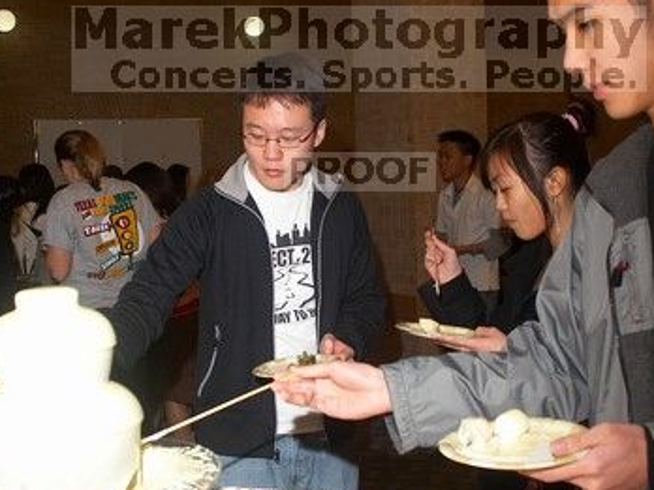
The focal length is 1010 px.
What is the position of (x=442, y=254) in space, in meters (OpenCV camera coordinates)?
(0.44, 0.04, 3.79)

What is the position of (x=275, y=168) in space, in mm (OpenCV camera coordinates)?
(-144, -216, 2852)

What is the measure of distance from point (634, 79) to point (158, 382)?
3544 millimetres

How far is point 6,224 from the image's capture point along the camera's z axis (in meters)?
4.90

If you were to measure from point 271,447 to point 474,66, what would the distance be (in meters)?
4.86

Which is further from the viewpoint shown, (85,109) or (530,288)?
(85,109)

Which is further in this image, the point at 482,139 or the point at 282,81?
the point at 482,139

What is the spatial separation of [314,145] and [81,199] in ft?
9.19

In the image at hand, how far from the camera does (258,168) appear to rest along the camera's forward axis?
289cm

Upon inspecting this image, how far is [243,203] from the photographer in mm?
2920

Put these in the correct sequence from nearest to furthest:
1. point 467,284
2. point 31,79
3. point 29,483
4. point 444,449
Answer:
point 29,483 < point 444,449 < point 467,284 < point 31,79

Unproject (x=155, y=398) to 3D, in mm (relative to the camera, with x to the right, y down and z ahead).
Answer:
(-849, 762, 4989)

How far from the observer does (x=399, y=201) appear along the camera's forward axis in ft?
24.3

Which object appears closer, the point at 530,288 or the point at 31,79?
the point at 530,288

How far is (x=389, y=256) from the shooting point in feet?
24.4

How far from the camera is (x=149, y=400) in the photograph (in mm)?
4966

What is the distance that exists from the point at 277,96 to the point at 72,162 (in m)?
3.04

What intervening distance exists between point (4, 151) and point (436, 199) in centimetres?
836

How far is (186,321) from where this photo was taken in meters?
4.88

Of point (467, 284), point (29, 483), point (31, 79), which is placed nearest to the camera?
point (29, 483)

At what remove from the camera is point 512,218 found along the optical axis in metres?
3.22

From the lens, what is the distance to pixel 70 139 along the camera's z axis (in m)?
5.56

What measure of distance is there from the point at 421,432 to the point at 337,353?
72 centimetres
